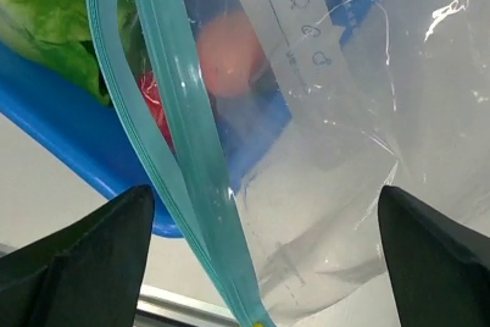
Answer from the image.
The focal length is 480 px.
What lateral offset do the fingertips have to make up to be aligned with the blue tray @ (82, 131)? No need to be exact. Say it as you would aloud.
Left by fourteen centimetres
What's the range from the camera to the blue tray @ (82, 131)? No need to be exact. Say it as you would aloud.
Thirty-seven centimetres
